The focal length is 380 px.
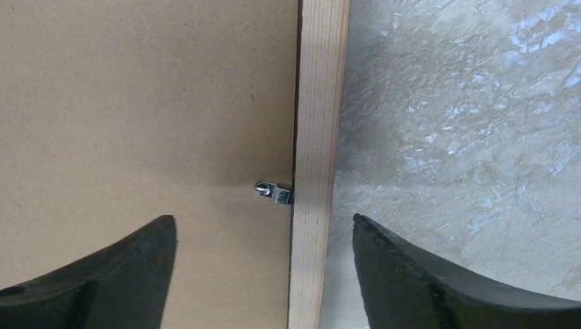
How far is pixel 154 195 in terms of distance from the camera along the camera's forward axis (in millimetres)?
182

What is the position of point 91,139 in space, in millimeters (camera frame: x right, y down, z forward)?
(-92, -12, 170)

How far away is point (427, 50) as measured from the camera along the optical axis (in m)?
0.141

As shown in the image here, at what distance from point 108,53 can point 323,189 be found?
0.104 meters

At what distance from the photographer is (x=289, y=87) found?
0.495 feet

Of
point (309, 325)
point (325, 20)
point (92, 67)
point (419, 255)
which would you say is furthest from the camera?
point (309, 325)

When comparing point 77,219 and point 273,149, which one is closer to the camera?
point 273,149

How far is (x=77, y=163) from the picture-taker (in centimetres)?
17.7

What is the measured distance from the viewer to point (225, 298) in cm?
21.1

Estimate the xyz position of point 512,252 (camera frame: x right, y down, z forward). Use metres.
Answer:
(0.101, 0.040, 0.179)

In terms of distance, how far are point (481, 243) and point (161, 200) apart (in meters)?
0.151

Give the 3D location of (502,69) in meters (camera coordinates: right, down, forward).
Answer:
(0.077, -0.035, 0.141)

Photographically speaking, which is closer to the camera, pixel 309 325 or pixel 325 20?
pixel 325 20

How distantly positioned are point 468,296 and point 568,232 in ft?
0.437

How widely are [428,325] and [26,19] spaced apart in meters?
0.177

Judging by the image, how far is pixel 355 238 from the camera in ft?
0.493

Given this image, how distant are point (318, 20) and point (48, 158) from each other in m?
0.144

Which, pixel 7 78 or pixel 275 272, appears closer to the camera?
pixel 7 78

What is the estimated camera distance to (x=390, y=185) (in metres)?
0.168

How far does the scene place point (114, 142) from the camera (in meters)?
0.170

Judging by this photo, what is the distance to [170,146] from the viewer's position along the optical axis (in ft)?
0.552

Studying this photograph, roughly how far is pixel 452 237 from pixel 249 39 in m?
0.125

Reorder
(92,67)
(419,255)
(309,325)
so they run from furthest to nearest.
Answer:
1. (309,325)
2. (92,67)
3. (419,255)
